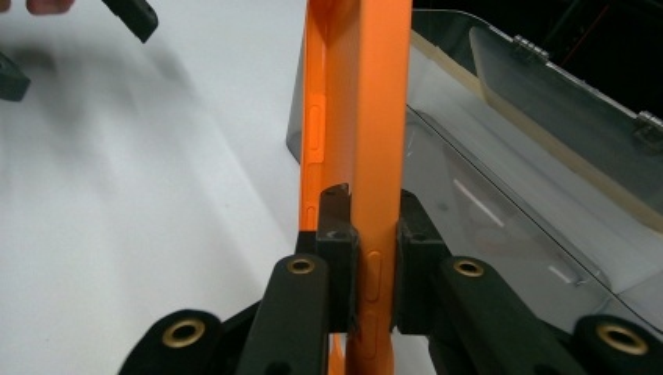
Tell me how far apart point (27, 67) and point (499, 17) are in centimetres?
144.7

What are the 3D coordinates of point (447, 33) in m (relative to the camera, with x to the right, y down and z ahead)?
(0.100, -0.132, 0.291)

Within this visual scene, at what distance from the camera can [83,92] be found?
0.252m

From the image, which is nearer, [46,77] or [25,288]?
[25,288]

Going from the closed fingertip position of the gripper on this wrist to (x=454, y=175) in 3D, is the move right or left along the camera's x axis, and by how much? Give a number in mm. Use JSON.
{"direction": "right", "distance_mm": 95}

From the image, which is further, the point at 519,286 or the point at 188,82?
the point at 188,82

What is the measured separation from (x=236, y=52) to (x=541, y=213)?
32.0 centimetres

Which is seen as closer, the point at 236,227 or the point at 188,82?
the point at 236,227

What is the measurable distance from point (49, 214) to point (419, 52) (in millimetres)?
290

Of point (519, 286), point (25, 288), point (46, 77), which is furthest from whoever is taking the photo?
point (46, 77)

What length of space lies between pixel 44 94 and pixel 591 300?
0.408m

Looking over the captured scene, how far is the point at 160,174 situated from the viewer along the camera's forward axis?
0.710 ft

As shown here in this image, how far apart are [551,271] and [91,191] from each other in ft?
0.993

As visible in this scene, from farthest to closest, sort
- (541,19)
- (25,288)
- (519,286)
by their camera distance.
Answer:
(541,19) > (519,286) > (25,288)

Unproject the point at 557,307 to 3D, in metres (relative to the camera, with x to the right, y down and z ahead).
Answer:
(0.146, 0.078, 0.218)

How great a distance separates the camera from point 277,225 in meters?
0.210

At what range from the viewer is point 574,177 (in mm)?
300

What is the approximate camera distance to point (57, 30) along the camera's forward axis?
29.7 cm

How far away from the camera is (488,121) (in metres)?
0.353

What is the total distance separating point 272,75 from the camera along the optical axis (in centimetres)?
32.8

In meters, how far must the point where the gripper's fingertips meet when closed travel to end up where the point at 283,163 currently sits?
0.146

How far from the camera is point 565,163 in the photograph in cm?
29.9

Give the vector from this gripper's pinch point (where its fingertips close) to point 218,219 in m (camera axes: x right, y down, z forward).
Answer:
(-0.076, 0.013, 0.090)

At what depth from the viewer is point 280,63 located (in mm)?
349

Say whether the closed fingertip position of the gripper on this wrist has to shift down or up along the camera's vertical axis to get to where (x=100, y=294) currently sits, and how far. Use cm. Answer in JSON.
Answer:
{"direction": "down", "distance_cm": 4.4}

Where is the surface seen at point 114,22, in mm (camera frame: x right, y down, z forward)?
(-211, -161, 329)

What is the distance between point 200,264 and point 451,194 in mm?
189
